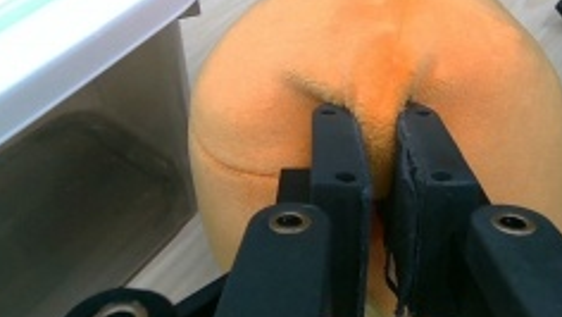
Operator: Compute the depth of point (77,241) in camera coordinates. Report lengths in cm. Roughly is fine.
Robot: 26
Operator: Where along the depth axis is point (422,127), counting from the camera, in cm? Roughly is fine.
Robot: 9
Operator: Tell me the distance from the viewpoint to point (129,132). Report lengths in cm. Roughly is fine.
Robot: 31
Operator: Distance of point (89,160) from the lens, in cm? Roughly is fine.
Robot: 30
